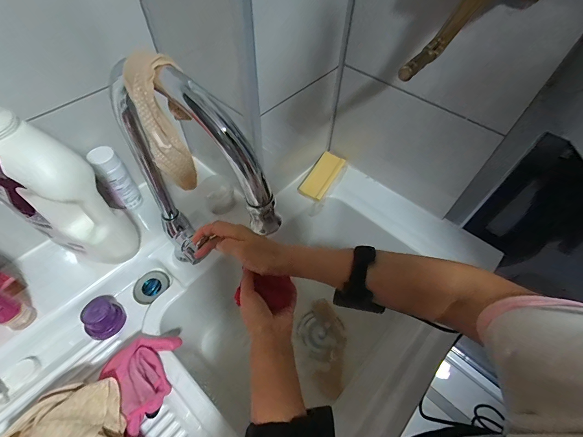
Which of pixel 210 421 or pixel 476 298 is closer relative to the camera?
pixel 476 298

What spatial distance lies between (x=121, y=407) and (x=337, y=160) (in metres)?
0.59

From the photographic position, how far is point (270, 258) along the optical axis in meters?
0.38

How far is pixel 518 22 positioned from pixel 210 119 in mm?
446

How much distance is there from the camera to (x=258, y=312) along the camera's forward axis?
0.38m

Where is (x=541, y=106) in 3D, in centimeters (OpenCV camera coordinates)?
(39.7, -17.9, 47.5)

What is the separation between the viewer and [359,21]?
0.56 m

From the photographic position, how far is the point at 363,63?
2.119ft

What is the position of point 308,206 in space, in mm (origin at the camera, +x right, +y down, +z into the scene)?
(37, -27, 654)

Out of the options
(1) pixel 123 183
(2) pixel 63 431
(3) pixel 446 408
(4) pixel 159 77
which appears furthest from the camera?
(3) pixel 446 408

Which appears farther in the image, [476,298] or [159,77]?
[476,298]

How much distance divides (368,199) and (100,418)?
575 mm

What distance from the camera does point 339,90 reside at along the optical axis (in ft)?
1.89

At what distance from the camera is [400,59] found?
575 mm

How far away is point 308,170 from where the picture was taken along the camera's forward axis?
67.1cm

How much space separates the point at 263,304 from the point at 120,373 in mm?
230

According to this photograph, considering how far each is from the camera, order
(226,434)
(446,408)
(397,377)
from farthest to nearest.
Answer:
1. (446,408)
2. (397,377)
3. (226,434)

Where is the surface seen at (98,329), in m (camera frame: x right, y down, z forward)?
(-0.313, 0.180, 0.488)

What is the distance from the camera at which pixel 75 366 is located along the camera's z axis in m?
0.48

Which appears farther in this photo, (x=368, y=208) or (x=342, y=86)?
(x=368, y=208)

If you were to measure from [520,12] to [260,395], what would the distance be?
1.792 ft

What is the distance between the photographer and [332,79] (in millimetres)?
562

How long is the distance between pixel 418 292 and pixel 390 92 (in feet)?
1.16
